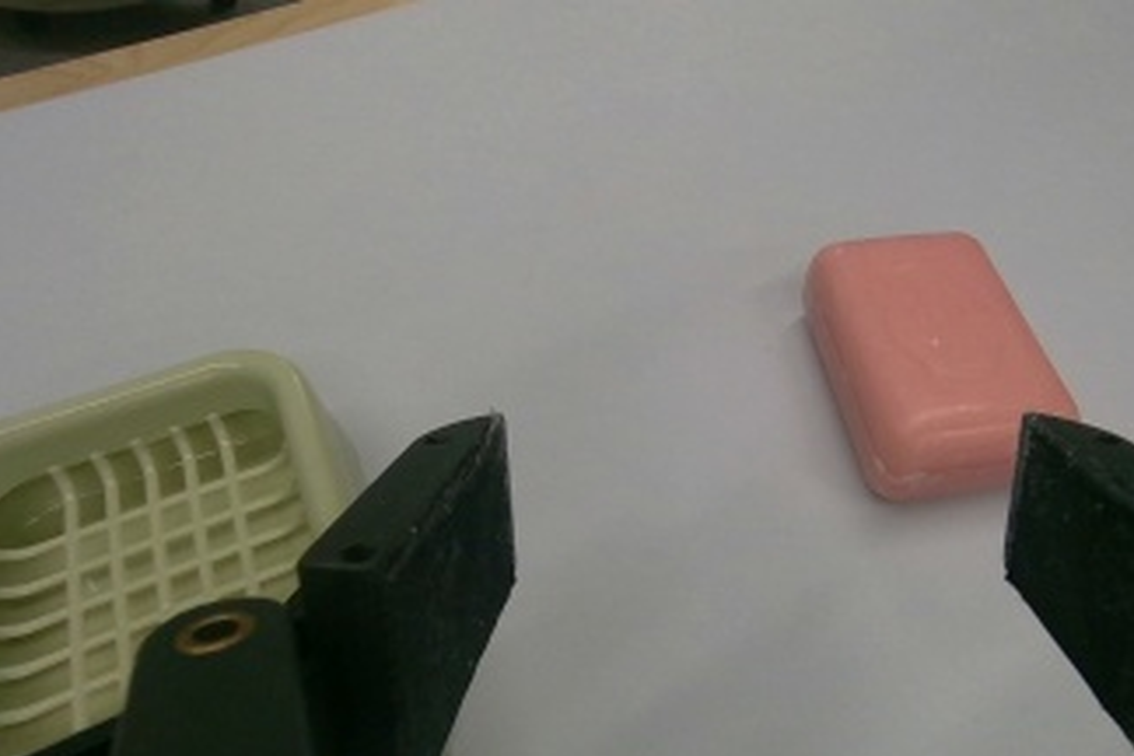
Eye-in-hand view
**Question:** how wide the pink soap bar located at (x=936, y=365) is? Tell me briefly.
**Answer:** 5.3 cm or so.

